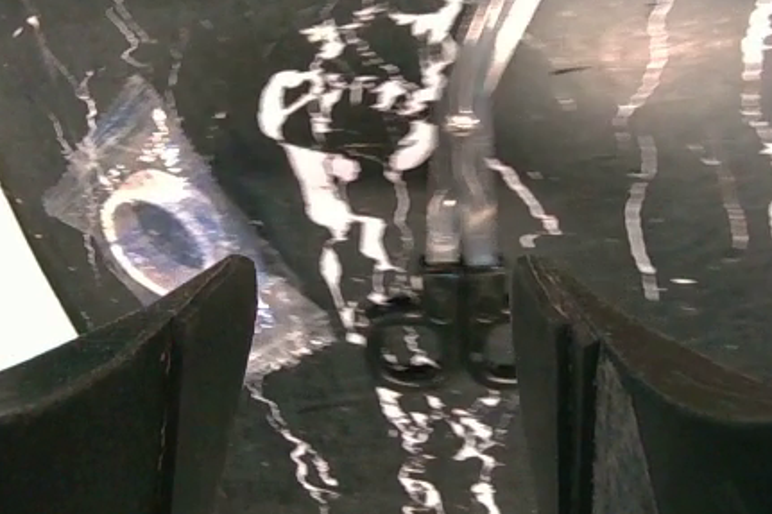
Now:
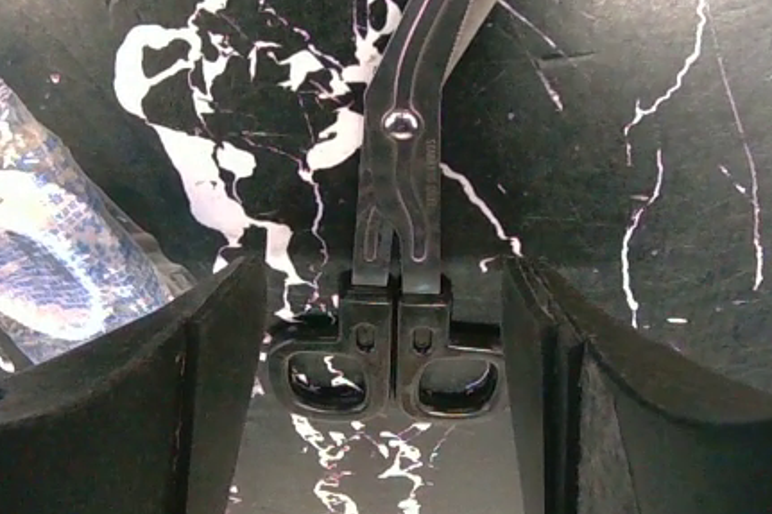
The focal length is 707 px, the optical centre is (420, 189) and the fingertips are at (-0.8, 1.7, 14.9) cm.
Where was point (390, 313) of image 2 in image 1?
[457, 285]
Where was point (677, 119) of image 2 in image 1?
[654, 111]
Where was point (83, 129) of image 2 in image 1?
[236, 152]
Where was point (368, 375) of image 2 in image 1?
[443, 347]
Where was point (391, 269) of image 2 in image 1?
[456, 247]
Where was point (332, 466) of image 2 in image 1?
[415, 450]
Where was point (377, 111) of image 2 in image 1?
[443, 118]
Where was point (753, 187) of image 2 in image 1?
[718, 160]
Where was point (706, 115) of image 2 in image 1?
[674, 106]
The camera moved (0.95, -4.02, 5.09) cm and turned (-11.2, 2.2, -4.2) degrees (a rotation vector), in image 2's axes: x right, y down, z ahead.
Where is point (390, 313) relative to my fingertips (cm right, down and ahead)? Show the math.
In image 1: (457, 285)
Lens distortion: small
With the camera's turn undone = (457, 285) rotated by (11.2, -2.2, 4.2) degrees = (428, 148)
Parallax in y = 148 - 313 = -165 px
Pixels from centre = 148 - 189 = -41 px
Depth = (focal length × move down - pixels from centre × move ahead) / parallax = (707 × (-4.02) - (-41) × 5.09) / (-165) = (-2842.14 - (-208.69)) / (-165) = -2633.45 / (-165) = 16.0 cm
Right of the camera = (x - centre x) × depth / focal length = (390 - 420) × 16.0 / 707 = -0.7 cm
Down from the camera = (y - centre y) × depth / focal length = (313 - 189) × 16.0 / 707 = 2.8 cm
Offset = (right, down, depth) - fingertips = (-0.7, 2.8, 16.0) - (-0.8, 1.7, 14.9) = (0.1, 1.1, 1.1) cm
Between the fingers? maybe
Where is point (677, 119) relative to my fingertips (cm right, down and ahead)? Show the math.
In image 1: (654, 111)
Lens distortion: small
With the camera's turn undone = (654, 111) rotated by (11.2, -2.2, 4.2) degrees = (643, -15)
Parallax in y = -15 - 119 = -134 px
Pixels from centre = -15 - 189 = -204 px
Depth = (focal length × move down - pixels from centre × move ahead) / parallax = (707 × (-4.02) - (-204) × 5.09) / (-134) = (-2842.14 - (-1038.36)) / (-134) = -1803.78 / (-134) = 13.5 cm
Right of the camera = (x - centre x) × depth / focal length = (677 - 420) × 13.5 / 707 = 4.9 cm
Down from the camera = (y - centre y) × depth / focal length = (119 - 189) × 13.5 / 707 = -1.3 cm
Offset = (right, down, depth) - fingertips = (4.9, -1.3, 13.5) - (-0.8, 1.7, 14.9) = (5.7, -3.0, -1.4) cm
Between the fingers? no
